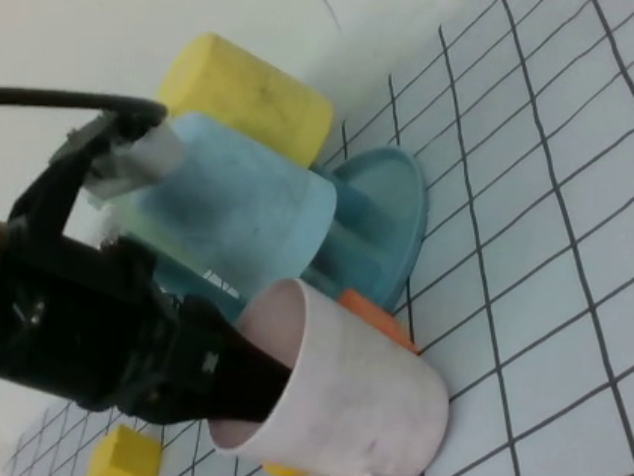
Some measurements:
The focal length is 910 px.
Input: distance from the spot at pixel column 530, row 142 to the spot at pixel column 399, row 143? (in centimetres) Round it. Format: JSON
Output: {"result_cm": 12}
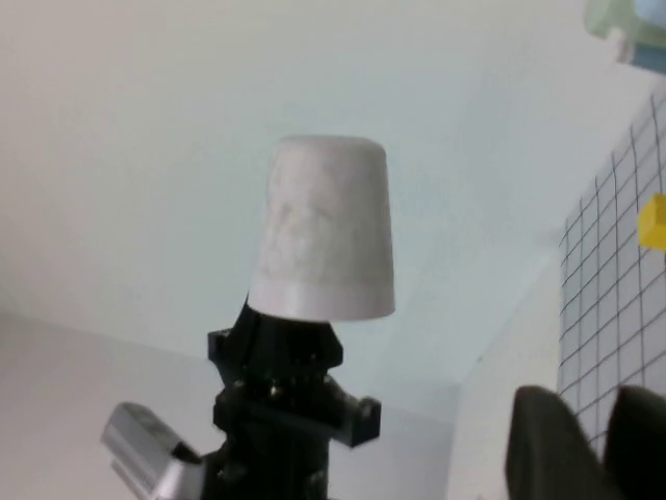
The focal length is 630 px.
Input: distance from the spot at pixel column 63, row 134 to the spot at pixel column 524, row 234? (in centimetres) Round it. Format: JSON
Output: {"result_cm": 70}
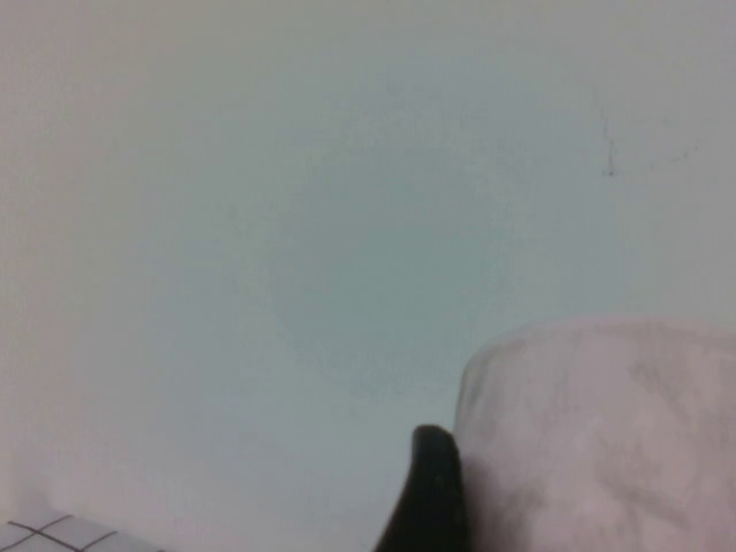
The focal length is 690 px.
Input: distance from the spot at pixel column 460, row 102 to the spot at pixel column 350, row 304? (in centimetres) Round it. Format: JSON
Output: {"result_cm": 10}
